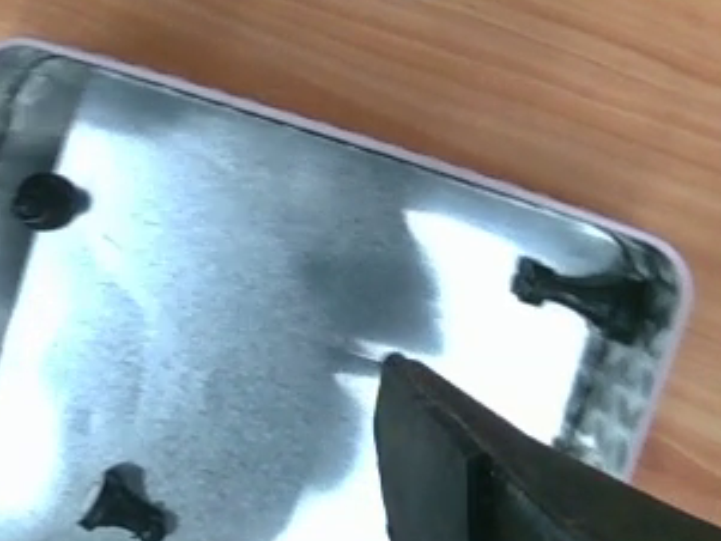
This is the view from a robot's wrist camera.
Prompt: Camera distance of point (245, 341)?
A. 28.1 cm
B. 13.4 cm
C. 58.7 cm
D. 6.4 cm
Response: A

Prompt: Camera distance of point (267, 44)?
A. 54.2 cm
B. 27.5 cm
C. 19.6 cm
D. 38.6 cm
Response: B

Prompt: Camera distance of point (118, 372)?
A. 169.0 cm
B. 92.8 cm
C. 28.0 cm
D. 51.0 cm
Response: C

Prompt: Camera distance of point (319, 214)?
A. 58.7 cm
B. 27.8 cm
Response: B

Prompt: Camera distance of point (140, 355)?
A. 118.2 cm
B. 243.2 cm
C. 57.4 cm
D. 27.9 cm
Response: D

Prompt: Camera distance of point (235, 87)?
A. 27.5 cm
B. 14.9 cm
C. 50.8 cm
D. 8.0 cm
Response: A

